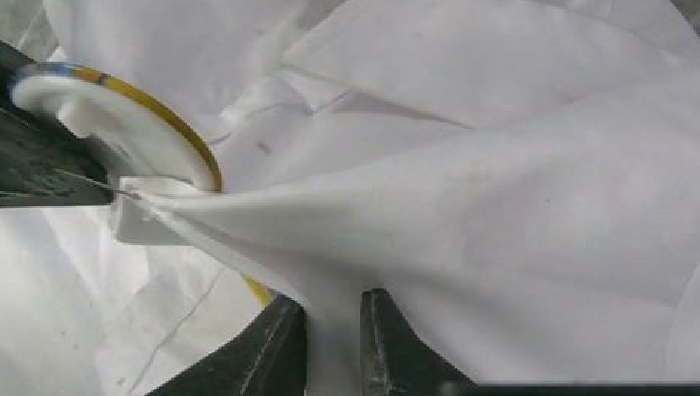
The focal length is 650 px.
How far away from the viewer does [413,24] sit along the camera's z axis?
20.6 cm

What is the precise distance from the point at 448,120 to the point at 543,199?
0.051 m

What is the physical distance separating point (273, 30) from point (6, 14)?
0.890 ft

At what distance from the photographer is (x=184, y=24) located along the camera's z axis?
0.278 meters

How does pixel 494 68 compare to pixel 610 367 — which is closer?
pixel 610 367

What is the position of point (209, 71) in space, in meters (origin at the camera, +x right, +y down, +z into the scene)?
(-0.059, -0.053, 0.275)

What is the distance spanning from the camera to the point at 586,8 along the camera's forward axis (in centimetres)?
23.1

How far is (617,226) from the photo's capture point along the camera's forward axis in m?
0.156

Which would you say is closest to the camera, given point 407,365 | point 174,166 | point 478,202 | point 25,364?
point 407,365

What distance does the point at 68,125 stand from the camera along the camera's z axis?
11.8cm

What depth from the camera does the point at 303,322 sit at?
0.444ft

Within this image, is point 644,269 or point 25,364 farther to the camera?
point 25,364

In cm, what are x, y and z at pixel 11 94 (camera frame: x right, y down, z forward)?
(-6.2, -1.9, 12.0)

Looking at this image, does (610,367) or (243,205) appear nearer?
(243,205)

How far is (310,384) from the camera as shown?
138mm

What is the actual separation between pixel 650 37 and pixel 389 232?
0.139m

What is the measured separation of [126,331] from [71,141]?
0.178 m

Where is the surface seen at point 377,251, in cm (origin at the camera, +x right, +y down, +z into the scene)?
(0.6, 1.2, 14.0)

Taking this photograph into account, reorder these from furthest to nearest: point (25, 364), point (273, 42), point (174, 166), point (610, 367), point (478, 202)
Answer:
point (25, 364), point (273, 42), point (610, 367), point (478, 202), point (174, 166)

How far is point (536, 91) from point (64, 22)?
0.221 m

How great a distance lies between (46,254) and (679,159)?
35.0 cm

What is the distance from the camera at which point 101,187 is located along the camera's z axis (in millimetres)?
128

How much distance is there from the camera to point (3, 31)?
1.457ft
